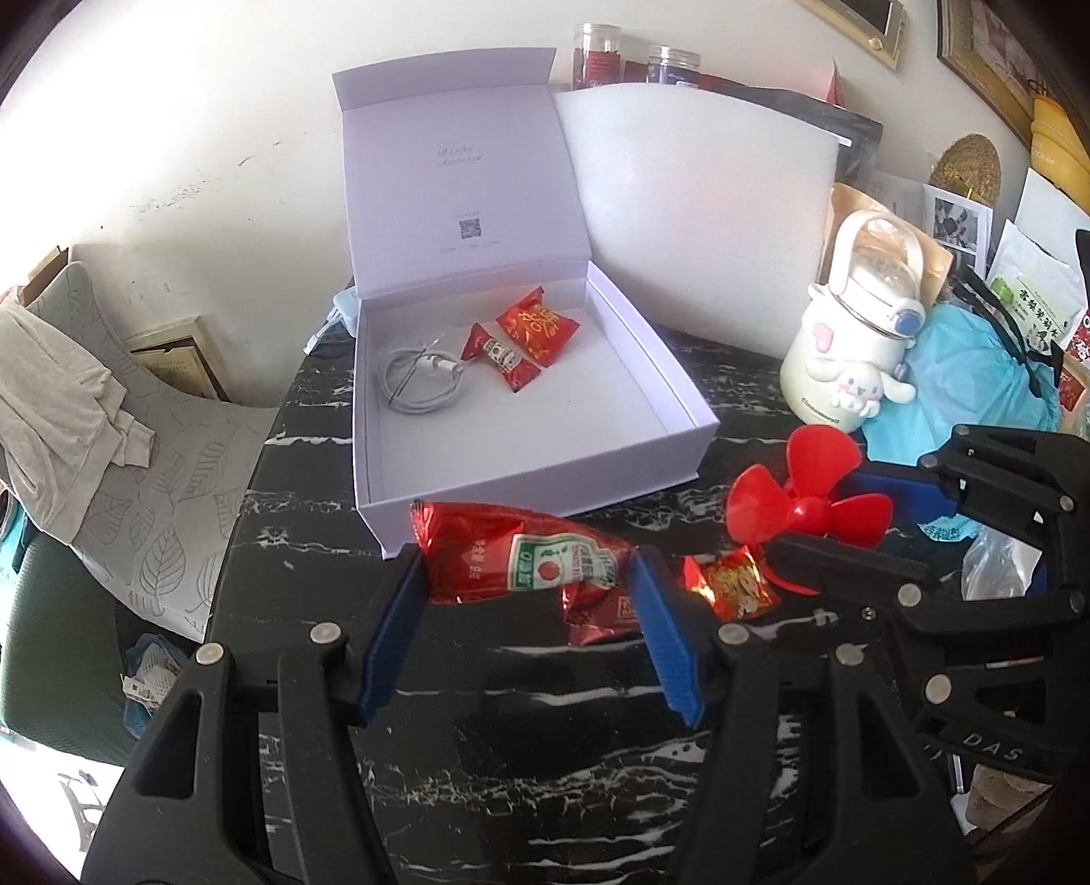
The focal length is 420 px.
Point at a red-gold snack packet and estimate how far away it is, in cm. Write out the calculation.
Pixel: (539, 330)
Edges: (516, 303), (562, 347)
Size in pixels = √((562 − 516)² + (347 − 303)²) = 64 px
Actual size ≈ 5.7 cm
Distance from the camera = focal length × actual size ÷ size in pixels = 420 × 5.7 ÷ 64 = 37.4 cm
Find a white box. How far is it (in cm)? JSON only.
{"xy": [452, 139], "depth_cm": 32.9}
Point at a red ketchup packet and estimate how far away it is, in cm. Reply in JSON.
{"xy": [482, 551], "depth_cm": 10.7}
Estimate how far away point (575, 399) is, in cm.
33.2
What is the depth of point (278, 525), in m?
0.259
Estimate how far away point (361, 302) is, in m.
0.337
